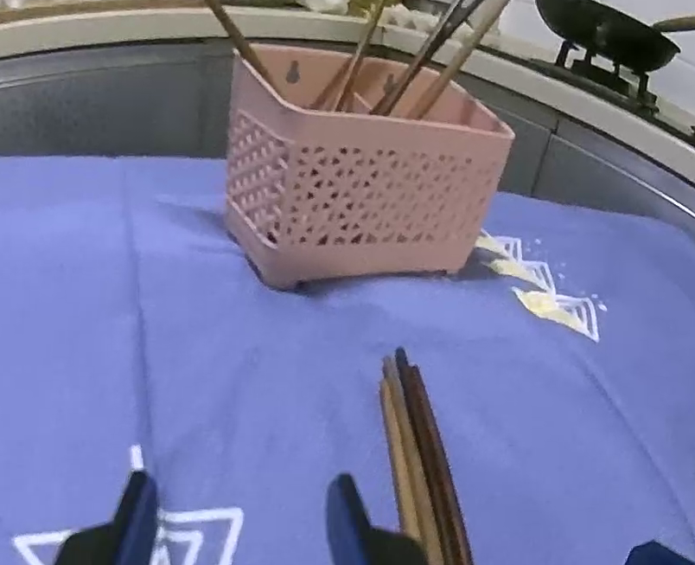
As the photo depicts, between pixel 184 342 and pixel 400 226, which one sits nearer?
pixel 184 342

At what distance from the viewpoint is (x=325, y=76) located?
33.7 cm

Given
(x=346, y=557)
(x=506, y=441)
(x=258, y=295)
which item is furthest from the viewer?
(x=258, y=295)

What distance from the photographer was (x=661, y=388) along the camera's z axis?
1.059 feet

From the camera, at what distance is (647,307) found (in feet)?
1.378

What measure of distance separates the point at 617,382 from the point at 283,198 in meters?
0.235

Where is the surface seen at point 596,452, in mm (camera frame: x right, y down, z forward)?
(137, 83, 253)

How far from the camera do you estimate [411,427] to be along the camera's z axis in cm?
23.2

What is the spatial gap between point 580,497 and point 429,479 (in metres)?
0.084

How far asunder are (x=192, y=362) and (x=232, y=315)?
42 mm

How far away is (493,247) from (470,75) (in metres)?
0.545

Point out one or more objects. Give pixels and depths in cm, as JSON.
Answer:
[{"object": "basket", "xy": [362, 201], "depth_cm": 29.3}]

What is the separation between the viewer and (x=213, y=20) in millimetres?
709

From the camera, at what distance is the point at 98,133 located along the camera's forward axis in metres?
0.668

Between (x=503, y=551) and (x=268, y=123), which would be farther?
(x=268, y=123)

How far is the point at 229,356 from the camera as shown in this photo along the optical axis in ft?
0.802

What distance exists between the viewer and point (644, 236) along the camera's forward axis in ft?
1.914

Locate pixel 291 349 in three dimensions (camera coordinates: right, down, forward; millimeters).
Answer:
(-27, 33, 260)
